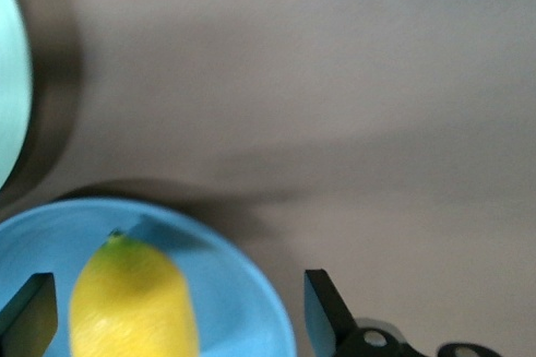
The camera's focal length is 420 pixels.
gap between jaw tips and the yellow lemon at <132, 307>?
43 millimeters.
